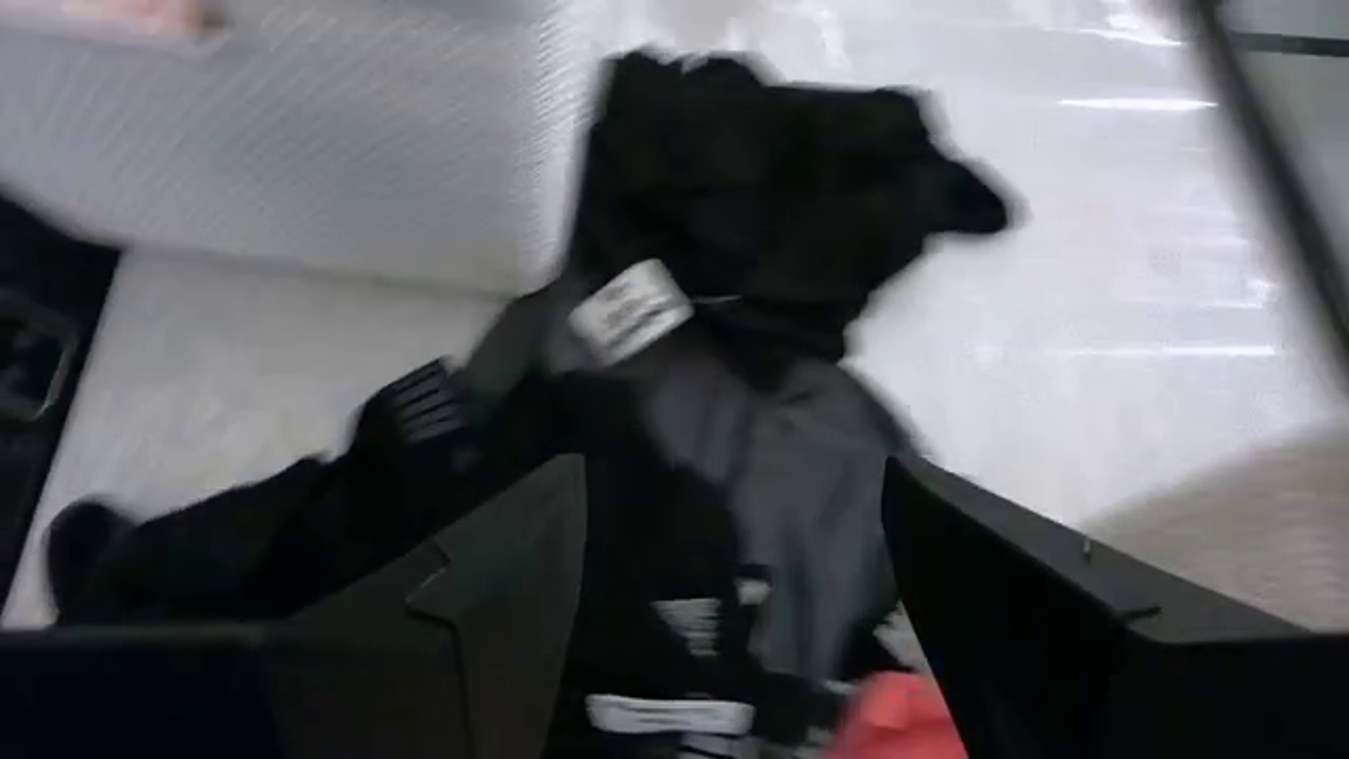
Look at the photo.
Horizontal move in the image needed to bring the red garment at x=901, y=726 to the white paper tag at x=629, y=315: left.
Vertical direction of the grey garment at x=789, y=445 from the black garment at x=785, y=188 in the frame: down
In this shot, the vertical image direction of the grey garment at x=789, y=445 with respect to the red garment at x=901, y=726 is up.
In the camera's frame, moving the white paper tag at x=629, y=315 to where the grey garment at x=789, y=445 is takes 0.083 m to the right, 0.068 m down and 0.000 m forward.
